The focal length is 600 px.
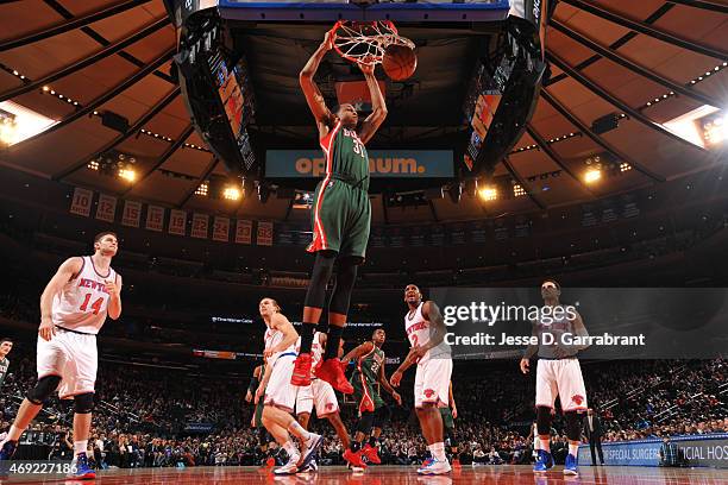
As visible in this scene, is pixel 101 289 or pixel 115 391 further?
pixel 115 391

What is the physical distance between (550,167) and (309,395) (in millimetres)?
14418

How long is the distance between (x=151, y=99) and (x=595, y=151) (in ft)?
46.1

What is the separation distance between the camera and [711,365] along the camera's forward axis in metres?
21.2

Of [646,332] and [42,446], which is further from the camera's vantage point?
[646,332]

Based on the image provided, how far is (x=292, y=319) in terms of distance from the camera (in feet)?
103

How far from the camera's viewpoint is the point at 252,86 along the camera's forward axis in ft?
39.8

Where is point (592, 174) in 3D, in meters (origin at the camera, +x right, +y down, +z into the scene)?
(8.30, -2.48, 21.59)

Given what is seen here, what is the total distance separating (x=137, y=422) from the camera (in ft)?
81.4

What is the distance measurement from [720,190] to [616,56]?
12831 mm

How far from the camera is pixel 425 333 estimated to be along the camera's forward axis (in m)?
7.05

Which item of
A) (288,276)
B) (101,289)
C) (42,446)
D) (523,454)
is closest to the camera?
(101,289)

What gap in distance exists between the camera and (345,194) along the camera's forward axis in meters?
4.50

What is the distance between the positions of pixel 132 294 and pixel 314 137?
2078 centimetres

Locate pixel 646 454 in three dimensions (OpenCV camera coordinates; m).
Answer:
(6.78, 5.10, 14.30)

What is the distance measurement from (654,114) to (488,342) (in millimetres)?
9651

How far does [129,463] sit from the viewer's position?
17.1 metres

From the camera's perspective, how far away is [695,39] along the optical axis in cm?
1262

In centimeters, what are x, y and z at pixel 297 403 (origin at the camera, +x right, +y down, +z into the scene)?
(-106, 258, 955)

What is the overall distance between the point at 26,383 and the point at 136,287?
7271 mm

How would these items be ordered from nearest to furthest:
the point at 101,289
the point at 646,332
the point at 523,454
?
1. the point at 101,289
2. the point at 523,454
3. the point at 646,332

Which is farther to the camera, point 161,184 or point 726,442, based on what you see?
point 161,184

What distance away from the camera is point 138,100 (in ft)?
51.3
